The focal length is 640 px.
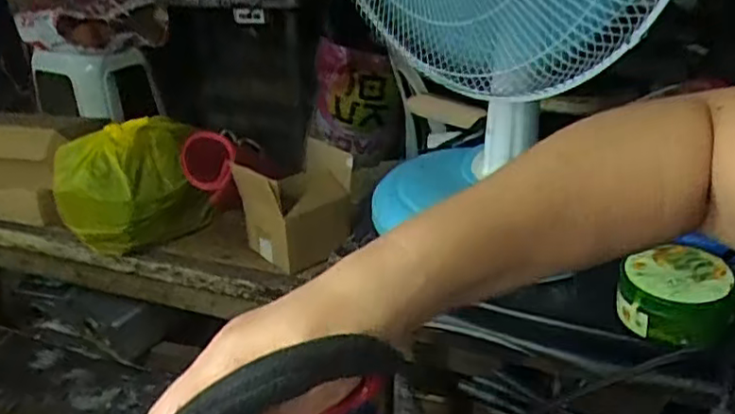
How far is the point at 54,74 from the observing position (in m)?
2.164

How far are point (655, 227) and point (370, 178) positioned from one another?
1.108 metres

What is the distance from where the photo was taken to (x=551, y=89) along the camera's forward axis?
60.9 cm

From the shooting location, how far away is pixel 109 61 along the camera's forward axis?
7.018ft

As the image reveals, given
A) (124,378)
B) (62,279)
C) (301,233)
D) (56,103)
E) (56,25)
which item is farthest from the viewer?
(56,103)

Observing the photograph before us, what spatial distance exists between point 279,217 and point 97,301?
0.477 m

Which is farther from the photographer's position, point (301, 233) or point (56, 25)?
point (56, 25)

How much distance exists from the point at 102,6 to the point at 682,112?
82.87 inches

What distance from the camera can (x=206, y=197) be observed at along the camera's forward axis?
3.611 ft

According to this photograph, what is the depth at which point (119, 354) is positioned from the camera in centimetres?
127.4

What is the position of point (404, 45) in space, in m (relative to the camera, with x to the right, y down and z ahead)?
(0.044, -0.189, 0.747)

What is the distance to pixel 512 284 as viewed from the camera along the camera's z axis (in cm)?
32.7

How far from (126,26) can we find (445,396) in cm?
169.3

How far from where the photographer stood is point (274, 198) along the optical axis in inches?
38.83

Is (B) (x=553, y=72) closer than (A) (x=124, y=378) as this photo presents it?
No

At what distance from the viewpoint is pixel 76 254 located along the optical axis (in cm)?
121.6

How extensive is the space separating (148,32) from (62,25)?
32.8 centimetres

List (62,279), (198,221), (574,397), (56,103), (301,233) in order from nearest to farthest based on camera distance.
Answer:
(574,397)
(301,233)
(198,221)
(62,279)
(56,103)

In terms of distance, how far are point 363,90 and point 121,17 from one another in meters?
0.837

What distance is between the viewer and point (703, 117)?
331 mm

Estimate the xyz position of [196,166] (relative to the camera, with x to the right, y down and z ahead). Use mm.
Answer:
(-331, -78, 1227)

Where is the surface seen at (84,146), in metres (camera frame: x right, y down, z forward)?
(-0.472, -0.100, 1.060)

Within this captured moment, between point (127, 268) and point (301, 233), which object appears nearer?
point (301, 233)
